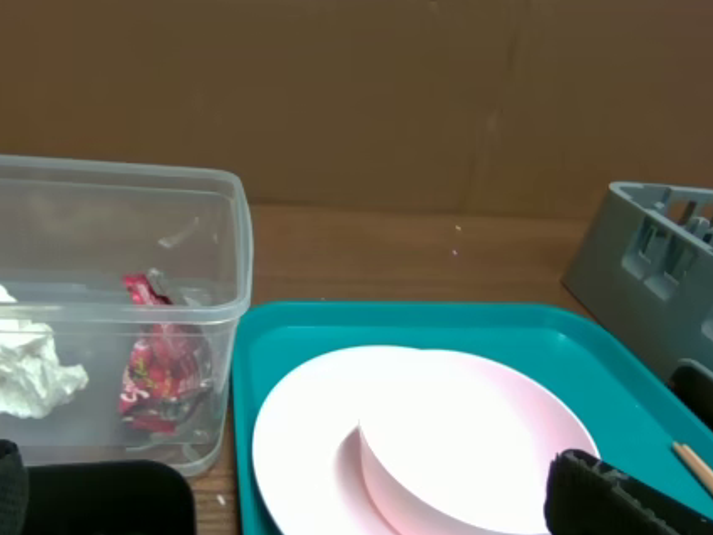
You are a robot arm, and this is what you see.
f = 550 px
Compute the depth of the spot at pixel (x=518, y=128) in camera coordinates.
About 64.4 cm

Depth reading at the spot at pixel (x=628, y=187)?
About 52.7 cm

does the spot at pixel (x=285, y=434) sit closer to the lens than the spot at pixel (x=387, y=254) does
Yes

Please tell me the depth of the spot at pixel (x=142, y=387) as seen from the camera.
About 25.6 cm

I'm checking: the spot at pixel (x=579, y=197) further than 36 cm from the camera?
Yes

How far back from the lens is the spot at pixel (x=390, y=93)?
About 59.0 cm

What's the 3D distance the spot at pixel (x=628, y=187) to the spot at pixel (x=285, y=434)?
About 40.1 cm

